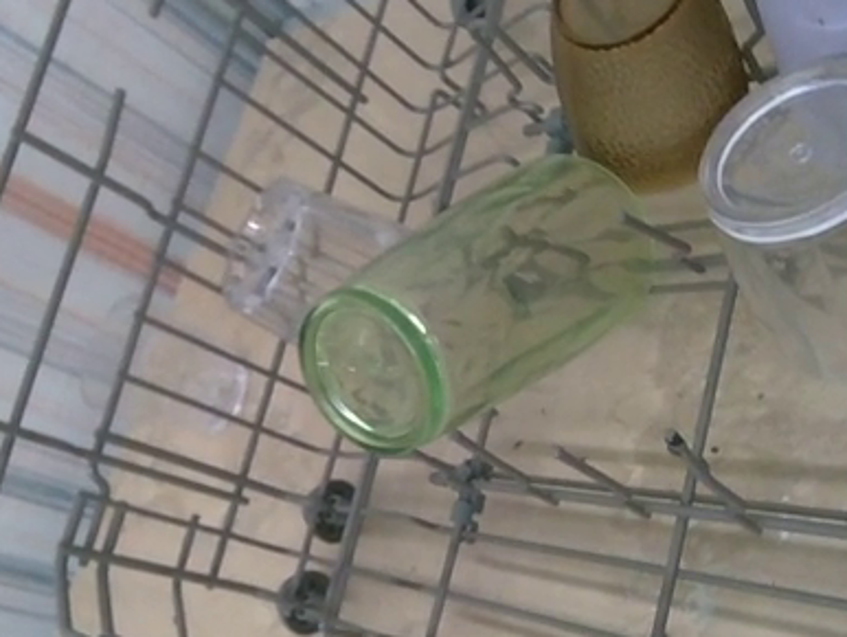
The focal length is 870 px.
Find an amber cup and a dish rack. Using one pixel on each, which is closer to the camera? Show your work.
Amber cup: at (650, 73), depth ≈ 30.3 cm
Dish rack: at (330, 602), depth ≈ 41.7 cm
Compare the depths: 30.3 < 41.7
Answer: amber cup
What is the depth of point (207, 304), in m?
0.710
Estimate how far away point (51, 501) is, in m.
0.765
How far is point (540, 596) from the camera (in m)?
0.396
